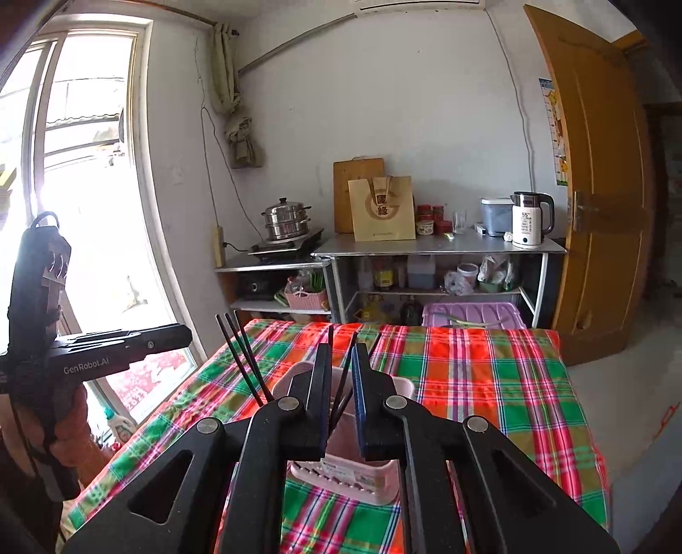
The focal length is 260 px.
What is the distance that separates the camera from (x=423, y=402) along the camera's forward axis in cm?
37.6

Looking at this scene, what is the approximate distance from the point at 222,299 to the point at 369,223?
97.9 centimetres

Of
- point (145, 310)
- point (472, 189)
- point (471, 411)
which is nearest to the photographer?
point (471, 411)

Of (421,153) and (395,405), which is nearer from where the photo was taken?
(395,405)

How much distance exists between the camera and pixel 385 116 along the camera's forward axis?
1.264 metres

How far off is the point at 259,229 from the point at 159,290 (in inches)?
31.89

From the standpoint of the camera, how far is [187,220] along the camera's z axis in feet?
4.023

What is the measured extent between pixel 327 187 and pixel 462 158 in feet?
2.737

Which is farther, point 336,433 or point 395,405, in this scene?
point 336,433

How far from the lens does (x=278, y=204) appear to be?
1354 millimetres

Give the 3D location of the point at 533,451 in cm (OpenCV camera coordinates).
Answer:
(26.5, 22.6, 22.7)

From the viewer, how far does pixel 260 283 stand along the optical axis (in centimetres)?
153.0

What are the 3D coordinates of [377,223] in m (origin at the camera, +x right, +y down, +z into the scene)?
(0.187, -0.310, 1.267)

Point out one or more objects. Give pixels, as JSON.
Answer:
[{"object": "window", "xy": [80, 178]}]

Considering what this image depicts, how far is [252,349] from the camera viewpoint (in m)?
0.588

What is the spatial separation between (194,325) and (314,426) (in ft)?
4.921

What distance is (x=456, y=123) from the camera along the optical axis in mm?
1148

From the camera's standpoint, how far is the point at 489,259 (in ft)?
3.957
